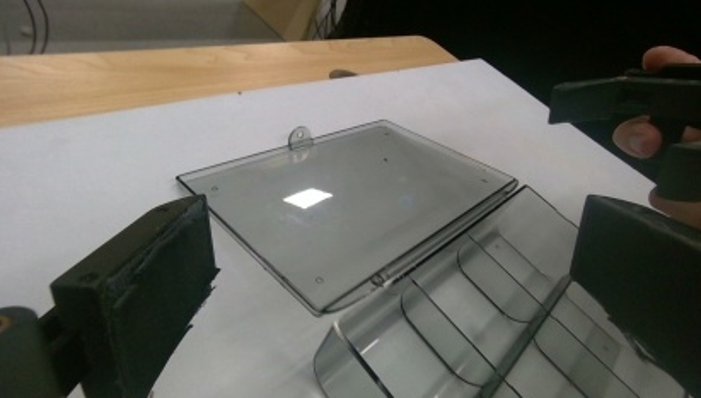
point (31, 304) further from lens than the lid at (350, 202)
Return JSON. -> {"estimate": false}
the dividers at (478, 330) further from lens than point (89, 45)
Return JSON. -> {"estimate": false}
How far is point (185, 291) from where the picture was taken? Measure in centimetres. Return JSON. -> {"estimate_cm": 7.8}
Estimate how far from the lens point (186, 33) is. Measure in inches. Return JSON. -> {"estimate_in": 64.9}
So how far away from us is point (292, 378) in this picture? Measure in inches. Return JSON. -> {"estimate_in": 6.3}
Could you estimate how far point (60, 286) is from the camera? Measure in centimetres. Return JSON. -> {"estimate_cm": 5.5}
